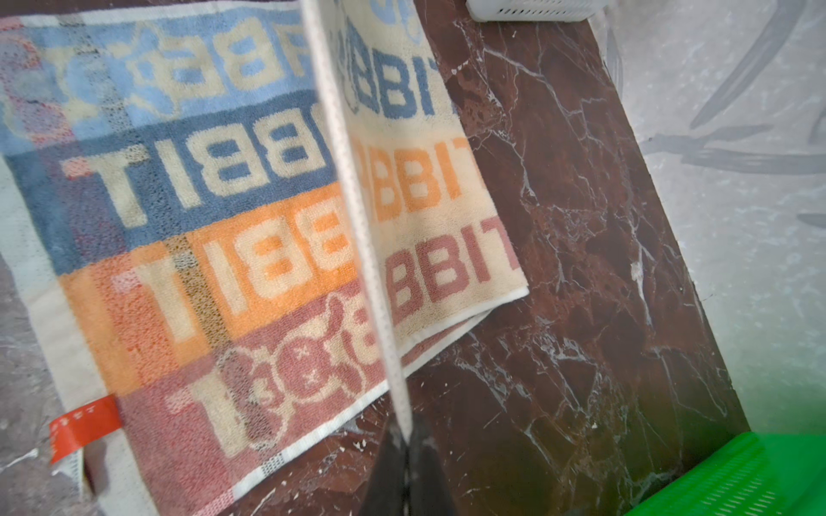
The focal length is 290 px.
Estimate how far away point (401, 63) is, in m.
0.242
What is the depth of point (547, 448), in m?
0.228
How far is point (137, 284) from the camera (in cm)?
14.9
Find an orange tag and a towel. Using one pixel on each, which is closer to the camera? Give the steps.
Orange tag: at (90, 422), depth ≈ 12.8 cm
Towel: at (176, 248), depth ≈ 15.9 cm
Depths: 12.8 < 15.9
Answer: orange tag
